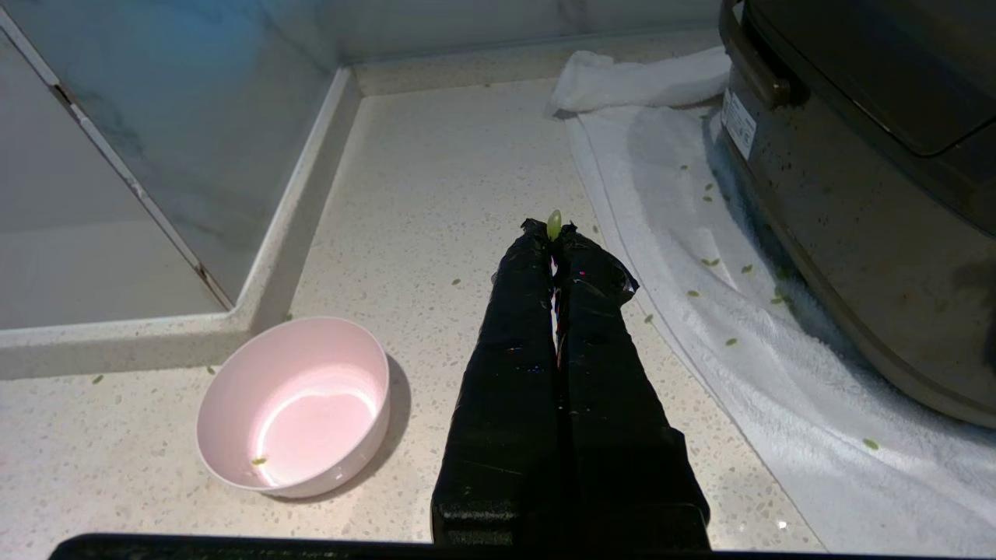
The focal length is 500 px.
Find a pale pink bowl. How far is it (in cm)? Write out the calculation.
Pixel: (292, 418)
Opposite edges: (292, 321), (292, 497)
Size in the image = 497 - 321 = 176 px
True size: about 11.7 cm
Depth = focal length * true size / size in the image = 500 * 11.7 / 176 = 33.2 cm
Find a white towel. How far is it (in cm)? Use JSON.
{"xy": [897, 498], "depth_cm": 27.2}
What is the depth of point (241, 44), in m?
0.394
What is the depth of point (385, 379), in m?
0.312
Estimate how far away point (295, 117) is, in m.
0.476
